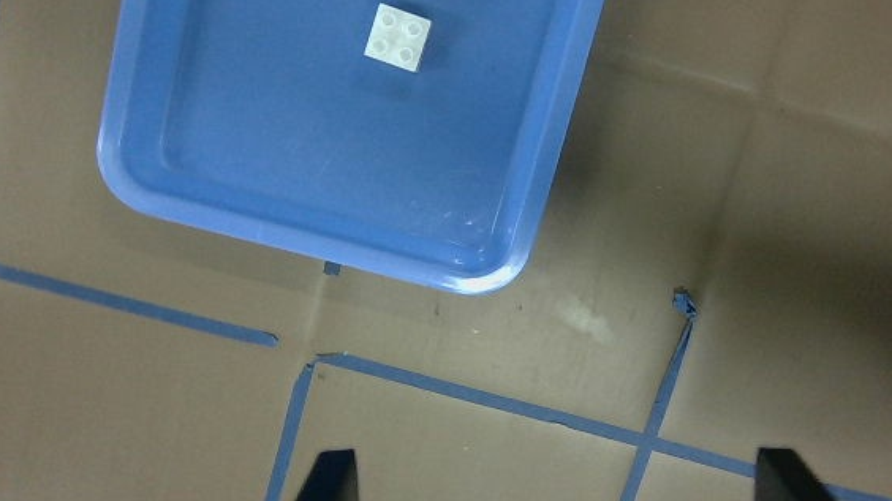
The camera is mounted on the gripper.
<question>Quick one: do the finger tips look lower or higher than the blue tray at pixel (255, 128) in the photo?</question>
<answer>The finger tips are lower in the photo.</answer>
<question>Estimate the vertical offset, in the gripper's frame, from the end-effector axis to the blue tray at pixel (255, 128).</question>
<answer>Move the gripper 6.9 cm up.</answer>
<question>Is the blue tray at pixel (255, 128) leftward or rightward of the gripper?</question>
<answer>Easy: left.</answer>
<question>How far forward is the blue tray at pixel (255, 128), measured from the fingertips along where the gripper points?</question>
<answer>31.0 cm ahead.</answer>
